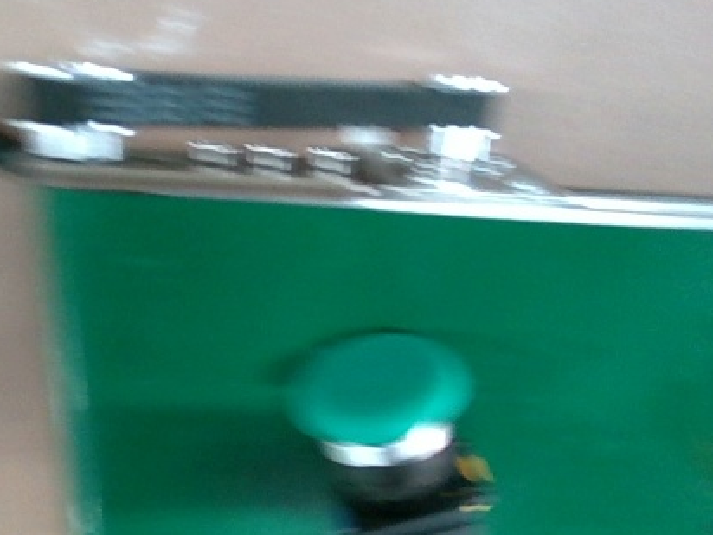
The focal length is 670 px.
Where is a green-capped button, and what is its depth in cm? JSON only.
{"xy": [366, 388], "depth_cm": 18.0}
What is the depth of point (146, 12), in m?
0.207
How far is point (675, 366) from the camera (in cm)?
17.9
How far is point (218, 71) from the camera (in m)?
0.214
